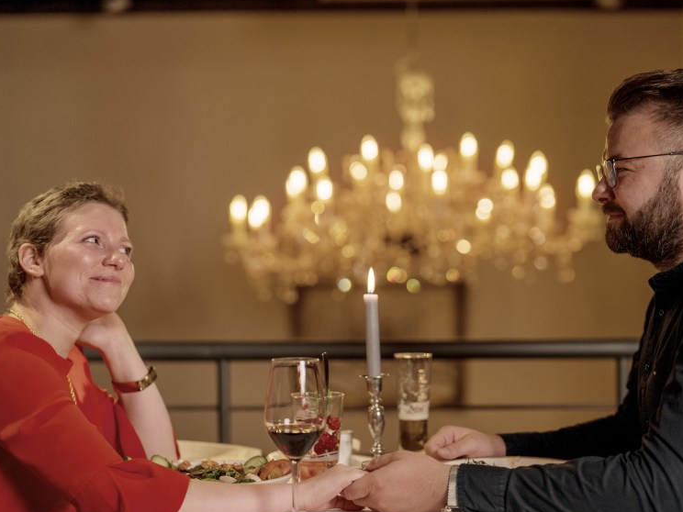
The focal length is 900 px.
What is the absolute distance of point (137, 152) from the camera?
6.59m

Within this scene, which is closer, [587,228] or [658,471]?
[658,471]

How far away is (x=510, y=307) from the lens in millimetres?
6446

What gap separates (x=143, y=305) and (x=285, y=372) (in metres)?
5.46

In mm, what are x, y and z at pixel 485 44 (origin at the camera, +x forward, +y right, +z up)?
(6476, 1035, 1522)

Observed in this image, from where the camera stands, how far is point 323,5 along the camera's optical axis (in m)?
6.39

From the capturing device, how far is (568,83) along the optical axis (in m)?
6.43

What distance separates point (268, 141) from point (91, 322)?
15.3ft

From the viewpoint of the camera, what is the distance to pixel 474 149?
16.7 ft

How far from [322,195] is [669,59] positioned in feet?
10.0

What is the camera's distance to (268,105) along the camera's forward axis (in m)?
6.56

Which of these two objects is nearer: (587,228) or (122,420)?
(122,420)

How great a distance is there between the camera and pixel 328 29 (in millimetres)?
6525

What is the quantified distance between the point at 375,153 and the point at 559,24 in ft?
7.23

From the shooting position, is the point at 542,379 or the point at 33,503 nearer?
the point at 33,503

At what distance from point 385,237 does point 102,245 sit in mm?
3733

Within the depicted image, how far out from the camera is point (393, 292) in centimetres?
641

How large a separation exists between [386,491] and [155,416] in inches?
34.7

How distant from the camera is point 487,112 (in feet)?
21.2

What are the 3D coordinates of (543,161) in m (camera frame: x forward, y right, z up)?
(4.93, 1.12, 0.52)

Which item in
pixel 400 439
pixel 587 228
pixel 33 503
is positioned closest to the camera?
pixel 33 503

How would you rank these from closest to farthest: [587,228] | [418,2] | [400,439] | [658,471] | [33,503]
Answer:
[658,471] → [33,503] → [400,439] → [587,228] → [418,2]

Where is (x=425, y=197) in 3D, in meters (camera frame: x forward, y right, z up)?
(5.17, 0.48, 0.34)
